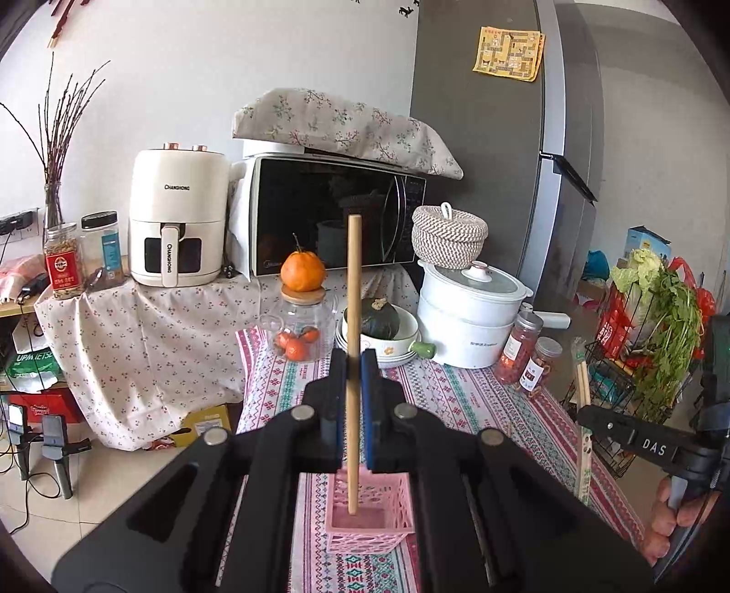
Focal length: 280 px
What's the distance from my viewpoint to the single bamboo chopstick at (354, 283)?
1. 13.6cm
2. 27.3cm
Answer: 1
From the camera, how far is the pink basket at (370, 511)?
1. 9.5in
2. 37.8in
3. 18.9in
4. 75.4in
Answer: 1
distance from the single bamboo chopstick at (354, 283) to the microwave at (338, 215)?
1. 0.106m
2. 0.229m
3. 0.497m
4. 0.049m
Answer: 3
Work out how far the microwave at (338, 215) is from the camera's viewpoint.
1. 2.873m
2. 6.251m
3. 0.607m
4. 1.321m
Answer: 3
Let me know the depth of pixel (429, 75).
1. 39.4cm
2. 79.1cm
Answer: 2
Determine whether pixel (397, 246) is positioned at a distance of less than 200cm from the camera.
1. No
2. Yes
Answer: 2
